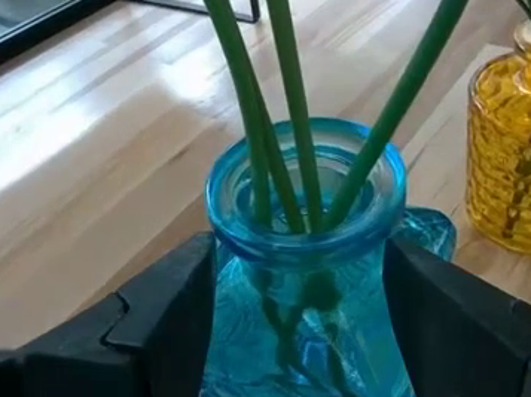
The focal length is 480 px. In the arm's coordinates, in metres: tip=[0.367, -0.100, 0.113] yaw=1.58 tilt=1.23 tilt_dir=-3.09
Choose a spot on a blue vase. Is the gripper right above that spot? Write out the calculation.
Blue vase: at (305, 372)
Going straight down, the gripper lands at: (308, 259)
Error right in the image ≈ -0.003 m
Error up in the image ≈ -0.012 m
Image right, in the arm's axes = (cos(yaw), sin(yaw)) = (cos(1.58), sin(1.58)) = (-0.009, 1.000)
Image up, in the arm's axes = (-sin(yaw), cos(yaw)) = (-1.000, -0.009)
Move = error right × image right + error up × image up = -0.003 × (-0.009, 1.000) + (-0.012) × (-1.000, -0.009) = (0.012, -0.003) m
Goal = tip + move = (0.367, -0.100) + (0.012, -0.003) = (0.379, -0.103) m
Distance to move = √(0.012² + (-0.003)²) = 0.012 m
Lined up (within 0.02 m)? 0.012 < 0.02, so yes
